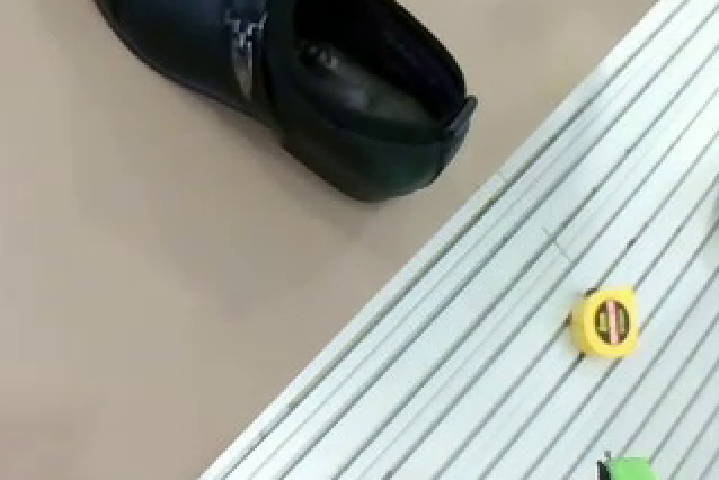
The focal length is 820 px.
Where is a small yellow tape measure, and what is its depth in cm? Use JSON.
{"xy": [602, 321], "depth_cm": 67.0}
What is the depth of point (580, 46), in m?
0.555
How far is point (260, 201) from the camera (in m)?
0.453
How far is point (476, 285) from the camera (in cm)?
65.4
